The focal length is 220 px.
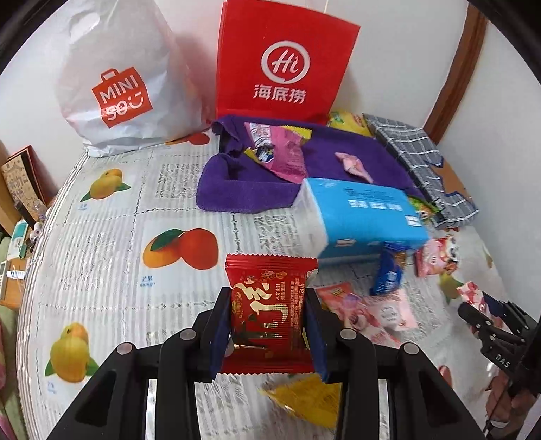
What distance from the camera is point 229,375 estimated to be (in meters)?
0.14

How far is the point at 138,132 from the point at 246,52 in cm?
22.3

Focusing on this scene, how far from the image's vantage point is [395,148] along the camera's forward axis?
388mm

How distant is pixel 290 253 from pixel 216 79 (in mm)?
315

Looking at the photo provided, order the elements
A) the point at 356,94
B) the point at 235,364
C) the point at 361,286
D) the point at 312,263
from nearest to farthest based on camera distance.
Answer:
1. the point at 235,364
2. the point at 312,263
3. the point at 361,286
4. the point at 356,94

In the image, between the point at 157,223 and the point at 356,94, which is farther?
the point at 356,94

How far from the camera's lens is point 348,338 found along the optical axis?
2.66 inches

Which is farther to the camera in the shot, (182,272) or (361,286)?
(361,286)

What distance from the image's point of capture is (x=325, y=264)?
0.713 feet

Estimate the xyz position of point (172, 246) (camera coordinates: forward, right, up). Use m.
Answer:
(0.211, -0.104, -0.027)

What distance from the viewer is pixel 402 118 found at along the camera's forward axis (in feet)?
1.79

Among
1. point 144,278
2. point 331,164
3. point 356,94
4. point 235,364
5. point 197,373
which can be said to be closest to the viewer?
point 197,373

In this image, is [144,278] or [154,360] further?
[144,278]

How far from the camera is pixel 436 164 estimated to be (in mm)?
457

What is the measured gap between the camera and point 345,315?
6.72 inches

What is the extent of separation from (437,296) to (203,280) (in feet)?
1.00

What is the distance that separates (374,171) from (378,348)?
1.260 ft

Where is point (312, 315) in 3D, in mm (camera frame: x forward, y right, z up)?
(86, 18, -41)

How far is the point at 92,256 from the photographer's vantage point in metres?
0.18

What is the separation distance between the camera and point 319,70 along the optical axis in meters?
0.32

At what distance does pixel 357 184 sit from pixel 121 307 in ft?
0.93

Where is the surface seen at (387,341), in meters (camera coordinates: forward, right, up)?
(0.137, 0.096, -0.097)

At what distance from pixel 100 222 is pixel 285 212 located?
0.788 ft
